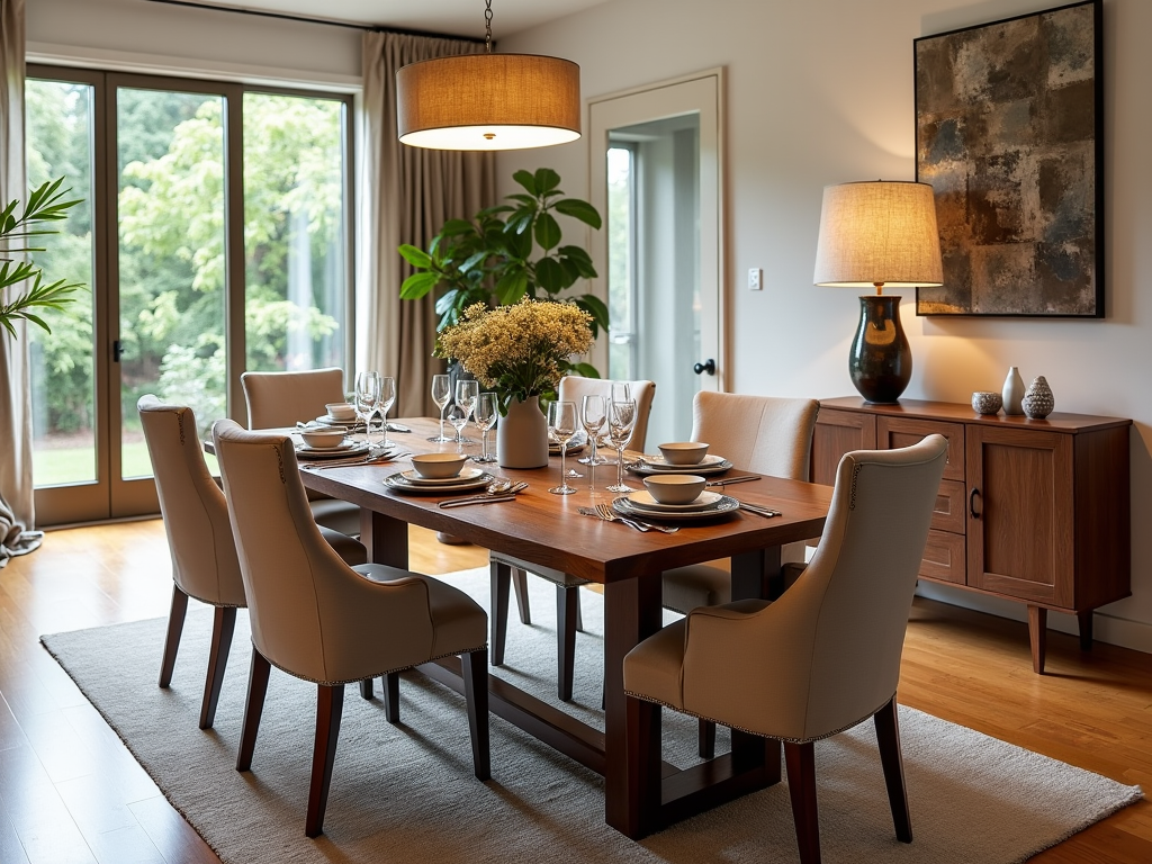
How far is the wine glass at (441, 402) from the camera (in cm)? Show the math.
Edges: (440, 374), (442, 443)
True span ≈ 19.8 cm
Span in pixels = √((442 − 440)² + (443 − 374)²) = 69 px
Focal length ≈ 1110 px
Distance from the camera = focal length × true span ÷ span in pixels = 1110 × 19.8 ÷ 69 = 318.5 cm
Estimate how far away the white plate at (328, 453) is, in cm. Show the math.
Edges: (296, 452), (369, 448)
True span ≈ 21.8 cm
Span in pixels = √((369 − 296)² + (452 − 448)²) = 73 px
Distance from the camera = focal length × true span ÷ span in pixels = 1110 × 21.8 ÷ 73 = 331.5 cm
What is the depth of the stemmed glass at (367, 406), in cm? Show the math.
Edges: (371, 371), (366, 441)
True span ≈ 22.3 cm
Span in pixels = √((371 − 366)² + (441 − 371)²) = 70 px
Distance from the camera = focal length × true span ÷ span in pixels = 1110 × 22.3 ÷ 70 = 353.6 cm
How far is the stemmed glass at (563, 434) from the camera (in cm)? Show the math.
Edges: (562, 401), (562, 494)
True span ≈ 23.8 cm
Span in pixels = 494 − 401 = 93 px
Distance from the camera = focal length × true span ÷ span in pixels = 1110 × 23.8 ÷ 93 = 284.1 cm
